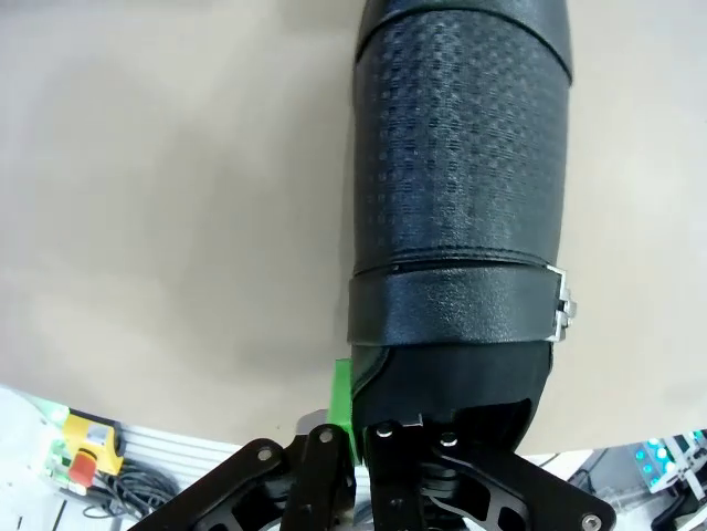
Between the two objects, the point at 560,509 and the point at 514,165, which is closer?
the point at 560,509

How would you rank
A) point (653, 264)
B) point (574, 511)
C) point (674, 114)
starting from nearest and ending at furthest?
point (574, 511) < point (674, 114) < point (653, 264)

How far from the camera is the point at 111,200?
0.538 ft

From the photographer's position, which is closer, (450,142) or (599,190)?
(450,142)

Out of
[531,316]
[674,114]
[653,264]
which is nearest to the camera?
[531,316]

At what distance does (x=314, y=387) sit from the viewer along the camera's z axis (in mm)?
237

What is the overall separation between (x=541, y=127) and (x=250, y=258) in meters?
0.138

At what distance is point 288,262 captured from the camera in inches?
7.45

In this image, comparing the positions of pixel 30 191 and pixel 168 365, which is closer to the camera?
pixel 30 191

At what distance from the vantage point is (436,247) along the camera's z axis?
0.100 meters

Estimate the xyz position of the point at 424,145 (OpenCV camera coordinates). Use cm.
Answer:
(1.9, -3.5, 10.6)

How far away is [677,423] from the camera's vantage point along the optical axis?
33.4 centimetres

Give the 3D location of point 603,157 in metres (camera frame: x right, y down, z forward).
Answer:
(0.123, -0.057, 0.167)

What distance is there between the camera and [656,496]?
7.862 feet

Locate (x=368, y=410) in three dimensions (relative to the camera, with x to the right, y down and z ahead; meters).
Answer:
(0.004, 0.040, 0.111)

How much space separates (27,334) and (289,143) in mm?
223

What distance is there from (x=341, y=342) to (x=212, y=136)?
12.6cm

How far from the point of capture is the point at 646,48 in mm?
135

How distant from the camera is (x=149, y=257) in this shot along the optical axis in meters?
0.182

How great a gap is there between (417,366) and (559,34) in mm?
113

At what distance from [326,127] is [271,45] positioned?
1.60 inches

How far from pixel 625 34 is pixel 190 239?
230 mm

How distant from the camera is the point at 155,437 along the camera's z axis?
1.587 feet
